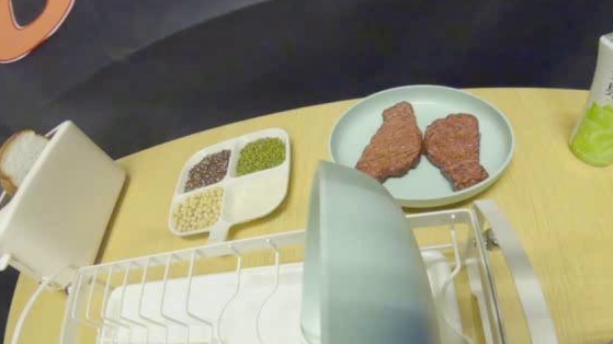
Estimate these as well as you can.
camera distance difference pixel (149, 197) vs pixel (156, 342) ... 21cm
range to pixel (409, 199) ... 33cm
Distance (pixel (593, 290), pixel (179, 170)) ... 57cm
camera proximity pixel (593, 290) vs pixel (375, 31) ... pixel (593, 290)
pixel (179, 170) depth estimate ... 54cm
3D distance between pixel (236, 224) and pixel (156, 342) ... 17cm
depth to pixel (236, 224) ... 39cm
